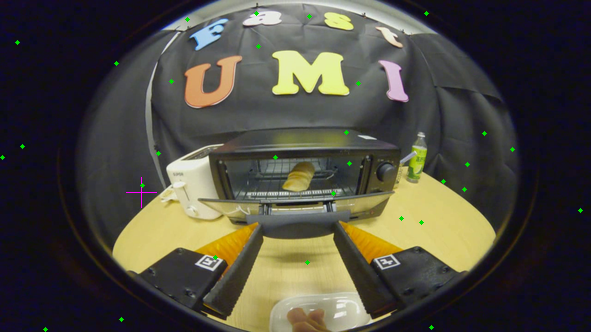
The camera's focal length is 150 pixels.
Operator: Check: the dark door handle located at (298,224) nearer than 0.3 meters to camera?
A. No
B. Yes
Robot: B
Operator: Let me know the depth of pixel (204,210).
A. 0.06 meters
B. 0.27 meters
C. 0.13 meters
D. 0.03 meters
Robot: B
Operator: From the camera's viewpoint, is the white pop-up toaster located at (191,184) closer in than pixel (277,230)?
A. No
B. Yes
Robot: A
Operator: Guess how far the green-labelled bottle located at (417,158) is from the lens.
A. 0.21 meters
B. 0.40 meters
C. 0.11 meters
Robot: B
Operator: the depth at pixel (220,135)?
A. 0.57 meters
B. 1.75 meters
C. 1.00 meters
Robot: A
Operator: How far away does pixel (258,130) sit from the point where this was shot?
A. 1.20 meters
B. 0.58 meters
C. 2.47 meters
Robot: B
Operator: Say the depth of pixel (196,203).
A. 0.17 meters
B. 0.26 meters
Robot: B
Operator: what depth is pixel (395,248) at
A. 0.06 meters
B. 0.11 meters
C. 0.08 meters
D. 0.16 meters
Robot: C
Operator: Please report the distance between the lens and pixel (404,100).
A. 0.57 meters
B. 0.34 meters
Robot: A
